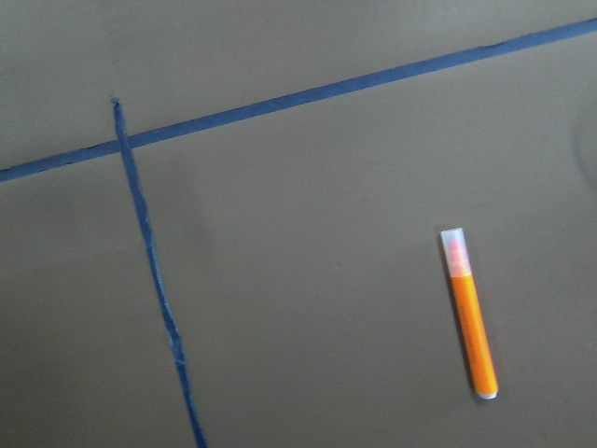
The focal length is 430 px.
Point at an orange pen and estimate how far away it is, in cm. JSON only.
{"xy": [470, 322], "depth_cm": 33.1}
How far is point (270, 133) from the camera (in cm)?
34.2
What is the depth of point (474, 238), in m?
0.338
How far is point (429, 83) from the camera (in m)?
0.337
